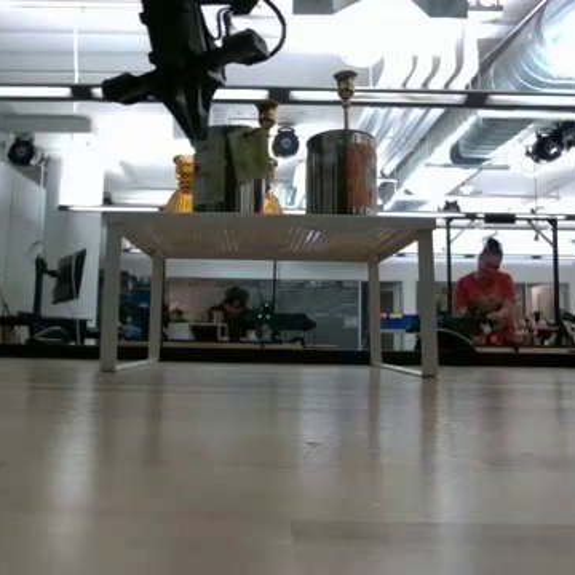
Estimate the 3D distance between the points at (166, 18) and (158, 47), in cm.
2.9
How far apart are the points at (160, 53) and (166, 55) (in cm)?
0.8
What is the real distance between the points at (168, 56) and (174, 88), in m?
0.032
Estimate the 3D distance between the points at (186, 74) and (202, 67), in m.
0.022
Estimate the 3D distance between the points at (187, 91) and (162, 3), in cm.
9.0
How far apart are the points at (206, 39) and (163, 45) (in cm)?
5.9
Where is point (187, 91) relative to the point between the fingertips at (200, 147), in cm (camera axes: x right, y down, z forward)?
-1.0, -4.9, -3.3
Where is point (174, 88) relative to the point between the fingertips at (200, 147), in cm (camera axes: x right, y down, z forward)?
-2.6, -5.8, -1.8
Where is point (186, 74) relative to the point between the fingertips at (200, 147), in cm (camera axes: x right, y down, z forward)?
-1.4, -7.6, -1.4
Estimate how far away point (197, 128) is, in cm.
56.1
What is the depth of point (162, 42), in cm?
54.0
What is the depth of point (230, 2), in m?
0.589
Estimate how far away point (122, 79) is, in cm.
55.8
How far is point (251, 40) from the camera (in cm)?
51.0
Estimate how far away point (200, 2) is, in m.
0.593
